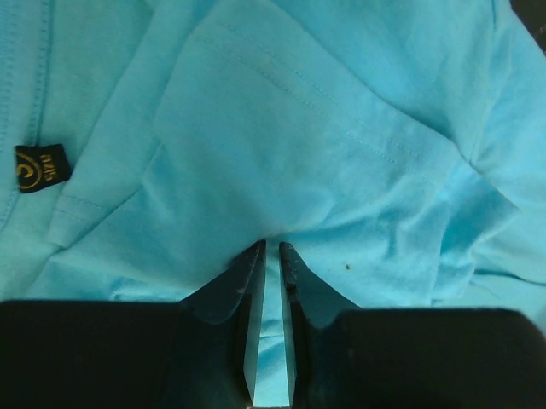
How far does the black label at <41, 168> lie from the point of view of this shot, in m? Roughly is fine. 0.11
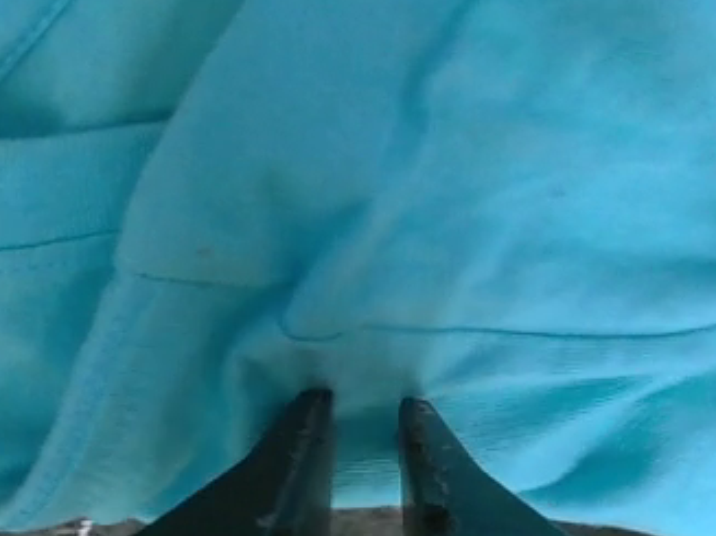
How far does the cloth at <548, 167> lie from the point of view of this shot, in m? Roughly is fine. 0.13
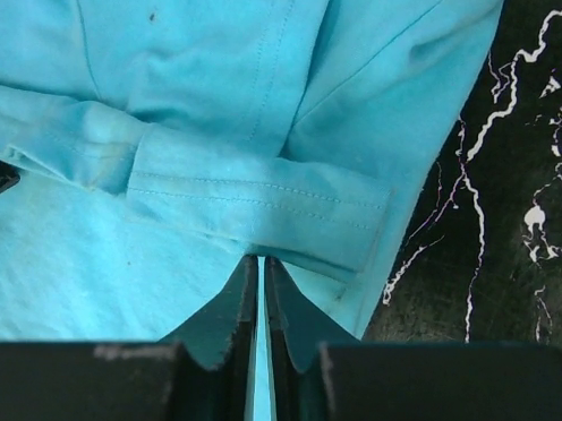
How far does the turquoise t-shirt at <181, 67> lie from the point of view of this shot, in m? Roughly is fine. 0.17
